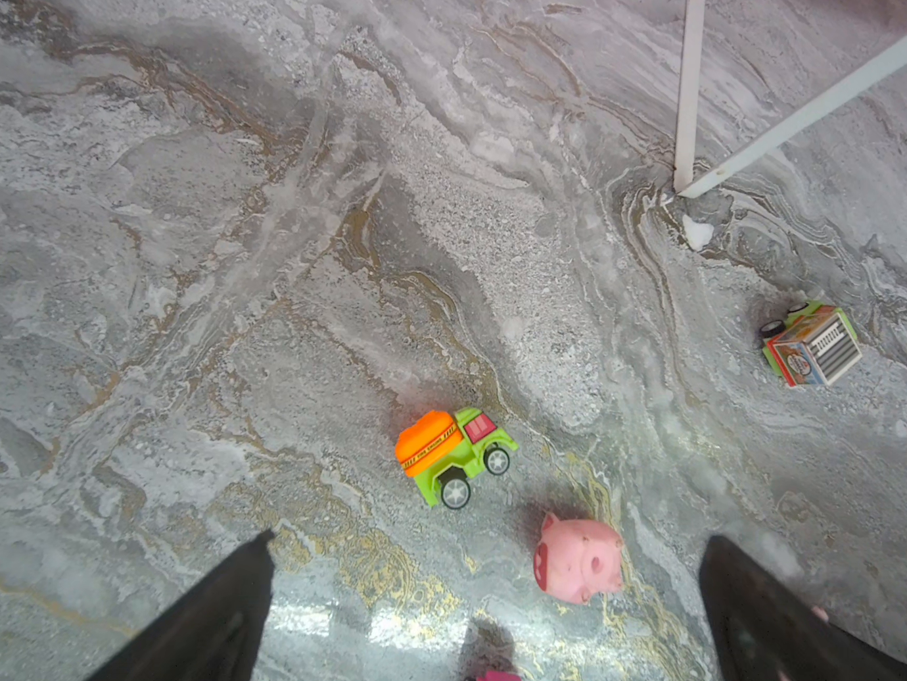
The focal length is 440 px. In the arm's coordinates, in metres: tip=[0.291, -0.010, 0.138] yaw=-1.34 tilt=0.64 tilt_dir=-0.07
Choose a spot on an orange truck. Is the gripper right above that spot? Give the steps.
Orange truck: pixel (453, 445)
Where the gripper would land: (436, 465)
Error right in the image ~ 0.008 m
Error up in the image ~ 0.007 m
Image right, in the arm's axes = (cos(yaw), sin(yaw)) = (cos(-1.34), sin(-1.34)) = (0.229, -0.973)
Image up, in the arm's axes = (-sin(yaw), cos(yaw)) = (0.973, 0.229)
Move = error right * image right + error up * image up = 0.008 * (0.229, -0.973) + 0.007 * (0.973, 0.229) = (0.009, -0.006) m
Target = tip + move = (0.291, -0.010) + (0.009, -0.006) = (0.300, -0.016) m
Length of the move = sqrt(0.009**2 + (-0.006)**2) = 0.011 m
Lined up (within 0.02 m)? 0.011 < 0.02, so yes
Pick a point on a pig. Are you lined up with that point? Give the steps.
Pig: pixel (580, 547)
Where the gripper would land: (436, 465)
Error right in the image ~ 0.066 m
Error up in the image ~ -0.036 m
Image right, in the arm's axes = (cos(yaw), sin(yaw)) = (cos(-1.34), sin(-1.34)) = (0.229, -0.973)
Image up, in the arm's axes = (-sin(yaw), cos(yaw)) = (0.973, 0.229)
Move = error right * image right + error up * image up = 0.066 * (0.229, -0.973) + (-0.036) * (0.973, 0.229) = (-0.020, -0.072) m
Target = tip + move = (0.291, -0.010) + (-0.020, -0.072) = (0.271, -0.082) m
Length of the move = sqrt((-0.020)**2 + (-0.072)**2) = 0.075 m
Lined up (within 0.02 m)? 0.075 >= 0.02, so no
